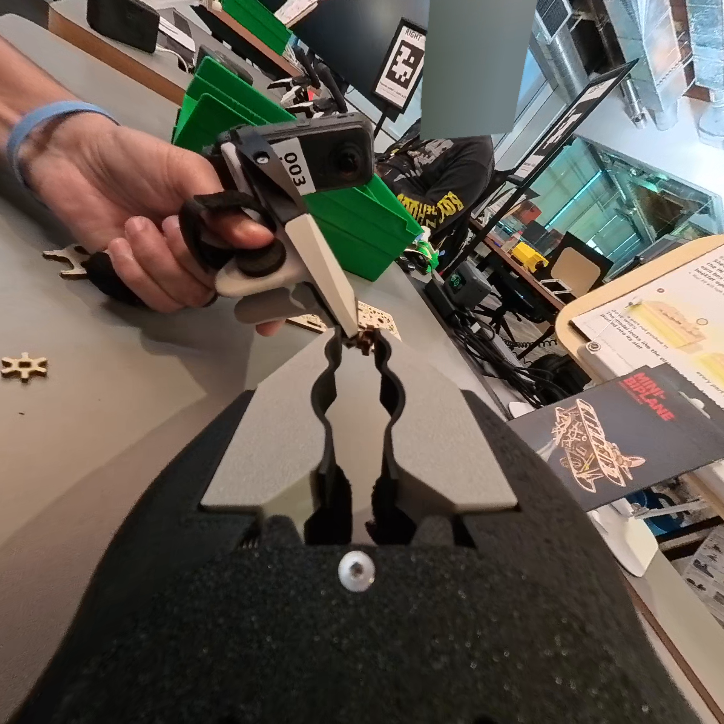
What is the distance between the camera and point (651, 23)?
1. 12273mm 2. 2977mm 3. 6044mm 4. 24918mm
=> 2.
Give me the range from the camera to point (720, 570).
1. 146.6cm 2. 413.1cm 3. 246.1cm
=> 1.
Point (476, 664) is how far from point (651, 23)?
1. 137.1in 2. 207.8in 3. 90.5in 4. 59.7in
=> 2.
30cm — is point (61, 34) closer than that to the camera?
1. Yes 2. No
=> 2.
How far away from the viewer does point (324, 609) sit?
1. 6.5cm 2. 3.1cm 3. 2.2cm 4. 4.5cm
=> 4.
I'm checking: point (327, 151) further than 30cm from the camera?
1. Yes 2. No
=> 2.
